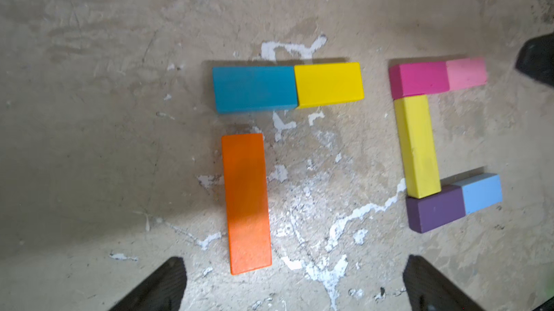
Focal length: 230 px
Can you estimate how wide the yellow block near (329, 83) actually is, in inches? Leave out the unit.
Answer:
1.2
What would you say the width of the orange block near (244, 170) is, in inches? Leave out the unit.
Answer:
1.1
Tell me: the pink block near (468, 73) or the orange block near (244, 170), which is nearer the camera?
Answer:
orange block
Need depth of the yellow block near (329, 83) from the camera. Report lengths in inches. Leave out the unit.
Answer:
7.3
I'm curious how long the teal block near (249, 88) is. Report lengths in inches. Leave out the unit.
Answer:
2.3
